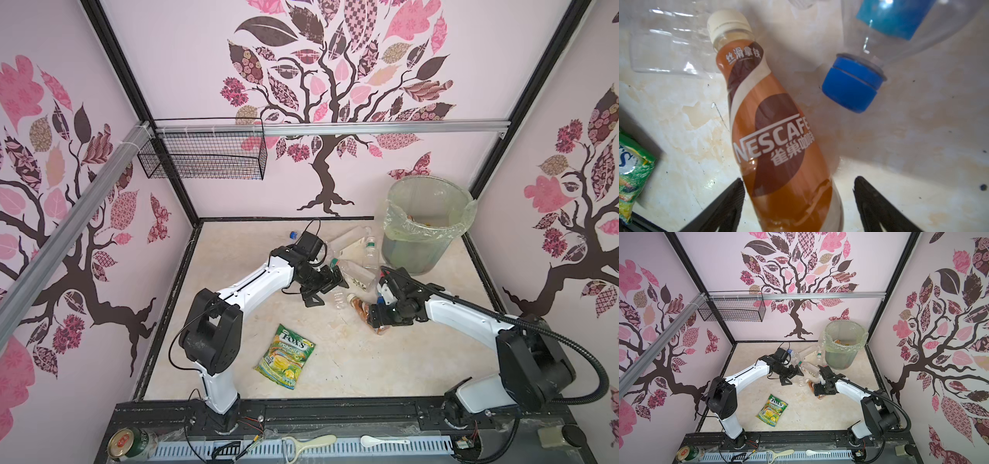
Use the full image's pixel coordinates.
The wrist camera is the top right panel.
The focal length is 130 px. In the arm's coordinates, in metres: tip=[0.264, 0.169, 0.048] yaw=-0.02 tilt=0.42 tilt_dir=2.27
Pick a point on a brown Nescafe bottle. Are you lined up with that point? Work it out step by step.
Brown Nescafe bottle: pixel (779, 130)
Where the gripper would land: (797, 184)
Offset right in the picture ≈ -0.008 m
Offset up in the picture ≈ 0.042 m
Picture right, in the arm's axes = (cos(yaw), sin(yaw)) = (cos(-0.02), sin(-0.02)) = (1.000, -0.020)
Picture up, in the arm's axes = (-sin(yaw), cos(yaw)) = (0.020, 1.000)
Move = offset right · picture right + offset up · picture up = -0.008 · (1.000, -0.020) + 0.042 · (0.020, 1.000) = (-0.007, 0.042) m
Goal = tip + move = (0.264, 0.169) + (-0.007, 0.042) = (0.257, 0.211) m
Distance to move = √((-0.007)² + 0.042²) = 0.043 m
Lined up (within 0.02 m)? 0.043 ≥ 0.02, so no
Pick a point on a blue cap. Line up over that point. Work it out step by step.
Blue cap: pixel (851, 84)
Where the gripper would land: (797, 184)
Offset right in the picture ≈ 0.032 m
Offset up in the picture ≈ 0.067 m
Picture right, in the arm's axes = (cos(yaw), sin(yaw)) = (cos(-0.02), sin(-0.02)) = (1.000, -0.020)
Picture up, in the arm's axes = (-sin(yaw), cos(yaw)) = (0.020, 1.000)
Move = offset right · picture right + offset up · picture up = 0.032 · (1.000, -0.020) + 0.067 · (0.020, 1.000) = (0.033, 0.066) m
Goal = tip + move = (0.264, 0.169) + (0.033, 0.066) = (0.297, 0.235) m
Distance to move = √(0.033² + 0.066²) = 0.074 m
Already lined up (within 0.02 m)? 0.074 ≥ 0.02, so no
